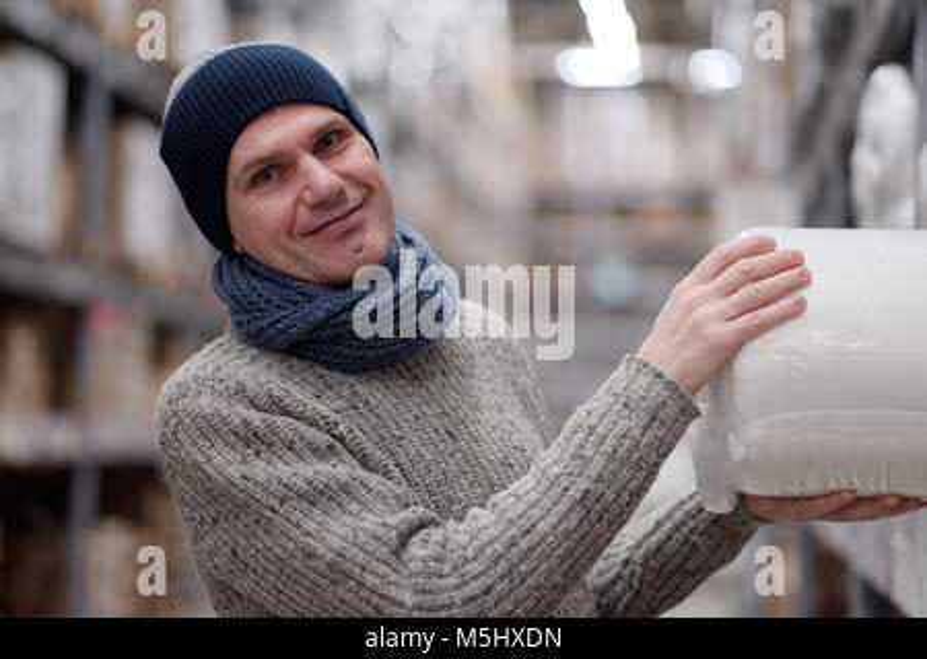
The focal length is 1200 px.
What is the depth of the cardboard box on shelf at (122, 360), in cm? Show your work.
Edges: (121, 306), (117, 416)
Physical span ≈ 32.9 cm
Span in pixels = √((121 - 117)² + (416 - 306)²) = 110 px
Depth = focal length × physical span / span in pixels = 1200 × 32.9 / 110 = 358.9 cm
